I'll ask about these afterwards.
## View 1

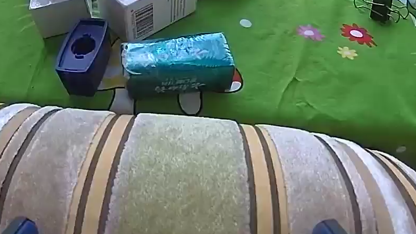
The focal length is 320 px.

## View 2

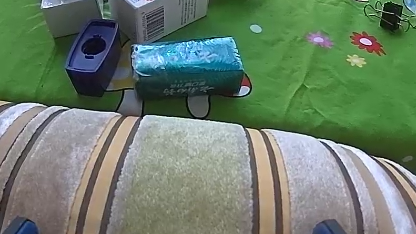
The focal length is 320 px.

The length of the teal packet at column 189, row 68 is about 6.8cm.
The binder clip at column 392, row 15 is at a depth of 24.9cm.
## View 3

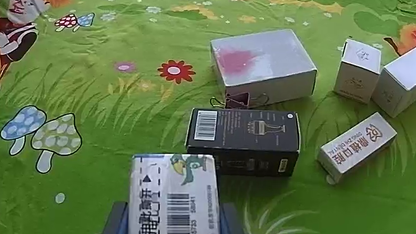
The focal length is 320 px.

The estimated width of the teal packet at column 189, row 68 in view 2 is 3.5cm.
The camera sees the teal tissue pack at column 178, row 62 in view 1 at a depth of 19.4cm.
